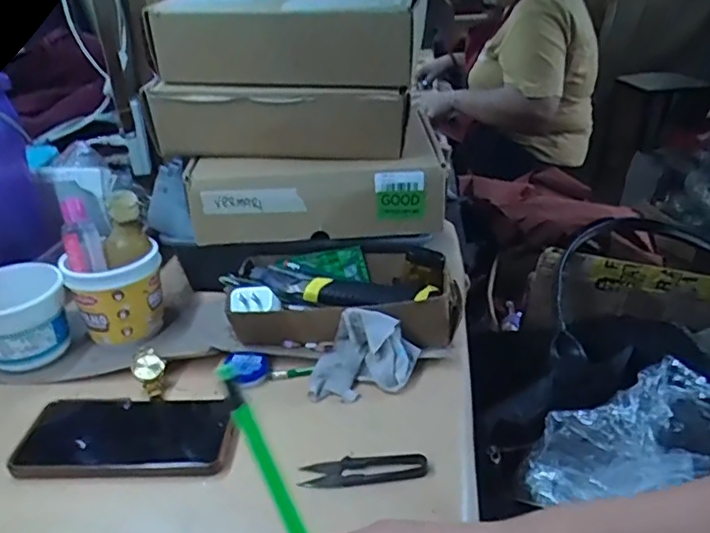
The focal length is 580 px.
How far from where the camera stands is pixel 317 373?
0.543 metres

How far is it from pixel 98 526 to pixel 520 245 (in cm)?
90.4

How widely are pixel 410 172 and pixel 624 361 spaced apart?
297 millimetres

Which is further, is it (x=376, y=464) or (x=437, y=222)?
(x=437, y=222)

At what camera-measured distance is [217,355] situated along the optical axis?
574mm

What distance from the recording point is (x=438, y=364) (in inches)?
21.83

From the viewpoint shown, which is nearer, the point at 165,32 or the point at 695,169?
the point at 165,32

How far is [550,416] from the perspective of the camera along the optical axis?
58.3 centimetres

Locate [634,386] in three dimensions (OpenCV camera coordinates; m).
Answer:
(0.284, 0.121, 0.591)

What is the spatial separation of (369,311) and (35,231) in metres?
0.380

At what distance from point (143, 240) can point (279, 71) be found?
22.2 cm

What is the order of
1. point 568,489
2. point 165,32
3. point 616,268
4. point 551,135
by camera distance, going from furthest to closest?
point 551,135
point 616,268
point 165,32
point 568,489

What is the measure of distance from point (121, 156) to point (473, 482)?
61.2 centimetres

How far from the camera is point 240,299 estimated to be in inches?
22.13

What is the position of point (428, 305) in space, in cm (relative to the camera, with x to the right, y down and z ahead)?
(6.9, 3.7, 54.9)

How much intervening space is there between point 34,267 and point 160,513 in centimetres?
30.5

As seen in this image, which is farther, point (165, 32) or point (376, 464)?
point (165, 32)

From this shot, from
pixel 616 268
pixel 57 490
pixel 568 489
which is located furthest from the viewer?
pixel 616 268

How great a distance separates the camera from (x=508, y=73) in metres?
1.505

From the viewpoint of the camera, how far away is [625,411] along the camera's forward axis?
568 mm

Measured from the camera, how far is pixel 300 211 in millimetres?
596

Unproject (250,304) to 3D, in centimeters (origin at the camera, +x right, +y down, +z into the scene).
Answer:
(-10.0, 3.6, 56.2)

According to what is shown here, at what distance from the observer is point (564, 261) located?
0.717 meters
